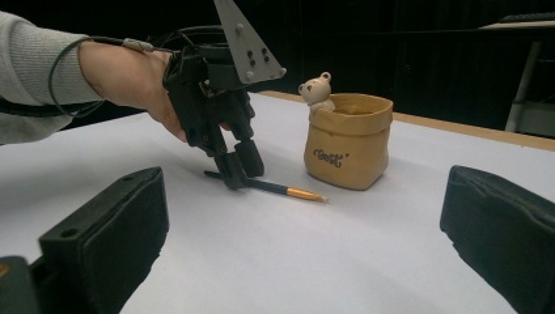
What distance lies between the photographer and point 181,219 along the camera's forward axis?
10.00 inches

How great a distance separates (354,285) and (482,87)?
202.0cm

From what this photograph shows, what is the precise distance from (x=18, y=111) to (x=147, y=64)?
12.9cm

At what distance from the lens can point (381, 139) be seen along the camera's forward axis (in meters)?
0.259

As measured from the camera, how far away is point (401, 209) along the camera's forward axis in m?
0.243

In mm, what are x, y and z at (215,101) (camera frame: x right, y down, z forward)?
(-57, -52, 264)

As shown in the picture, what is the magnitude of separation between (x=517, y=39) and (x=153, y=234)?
118.0 centimetres

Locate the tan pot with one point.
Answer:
(348, 140)

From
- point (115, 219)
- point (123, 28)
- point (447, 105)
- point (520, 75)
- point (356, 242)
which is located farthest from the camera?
point (447, 105)

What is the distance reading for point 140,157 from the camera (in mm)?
388

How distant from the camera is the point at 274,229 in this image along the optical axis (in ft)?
0.764

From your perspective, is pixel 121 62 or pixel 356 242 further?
pixel 121 62

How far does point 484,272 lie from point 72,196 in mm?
356

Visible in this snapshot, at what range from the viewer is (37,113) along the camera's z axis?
0.270 m

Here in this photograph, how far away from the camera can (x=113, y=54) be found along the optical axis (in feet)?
0.834

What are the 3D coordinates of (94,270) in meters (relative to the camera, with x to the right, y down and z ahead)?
(-0.036, 0.023, 0.056)

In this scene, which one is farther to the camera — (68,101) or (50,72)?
(68,101)

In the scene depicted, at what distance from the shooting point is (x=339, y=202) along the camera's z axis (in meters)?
0.260
